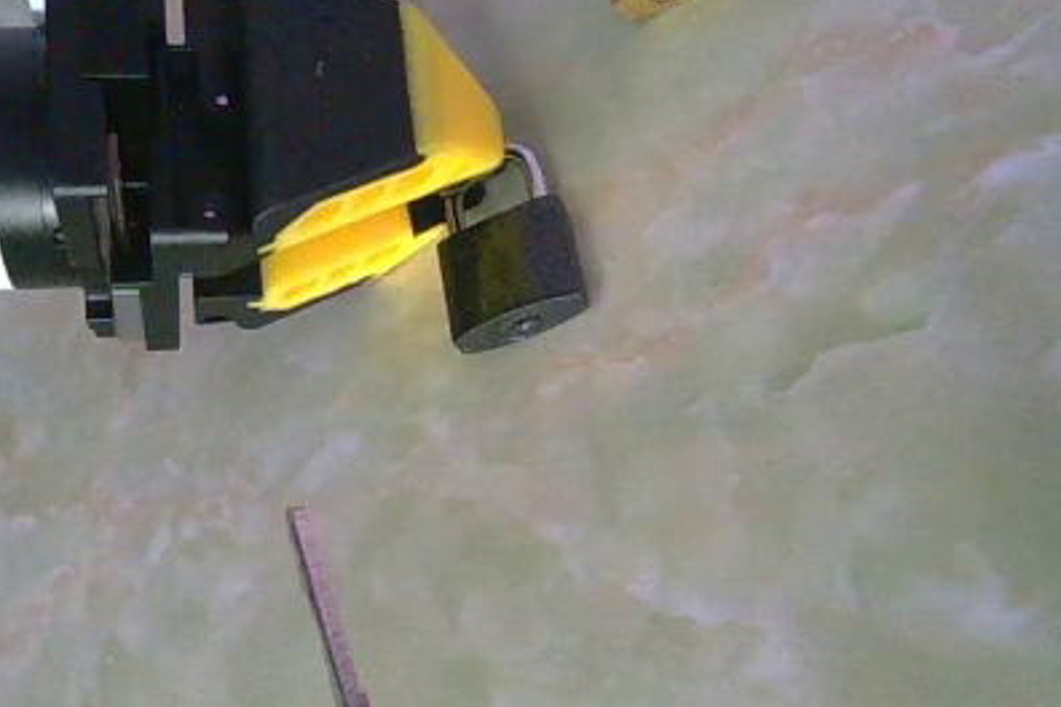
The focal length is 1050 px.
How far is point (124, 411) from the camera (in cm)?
35.0
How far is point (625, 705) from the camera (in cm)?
20.9
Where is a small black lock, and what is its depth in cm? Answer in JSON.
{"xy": [510, 263], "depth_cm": 23.6}
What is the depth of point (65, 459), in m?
0.367
